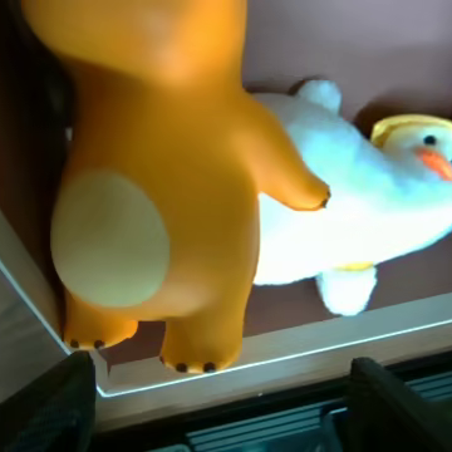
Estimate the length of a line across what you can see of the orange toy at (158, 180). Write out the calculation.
Physical span ≈ 6.9 cm
Opposite edges: (59, 193), (302, 163)
Span in the image = √((302 − 59)² + (193 − 163)²) = 245 px
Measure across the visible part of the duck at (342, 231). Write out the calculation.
Physical span ≈ 8.2 cm
Opposite edges: (321, 297), (379, 122)
Span in the image = √((379 − 321)² + (297 − 122)²) = 184 px
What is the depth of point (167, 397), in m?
0.362
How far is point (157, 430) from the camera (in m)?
0.388
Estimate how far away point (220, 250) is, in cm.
10.6
